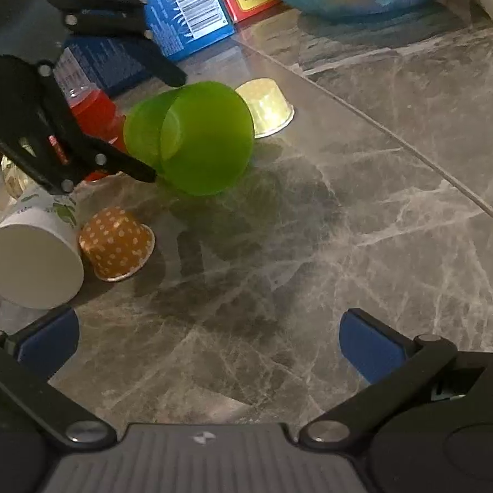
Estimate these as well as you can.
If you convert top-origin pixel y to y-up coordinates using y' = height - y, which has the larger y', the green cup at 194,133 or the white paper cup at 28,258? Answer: the green cup
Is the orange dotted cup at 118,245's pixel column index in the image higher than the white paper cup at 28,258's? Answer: yes
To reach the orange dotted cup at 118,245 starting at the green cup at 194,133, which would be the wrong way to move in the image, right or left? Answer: right
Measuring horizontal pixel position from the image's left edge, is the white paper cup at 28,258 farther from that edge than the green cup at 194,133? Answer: no
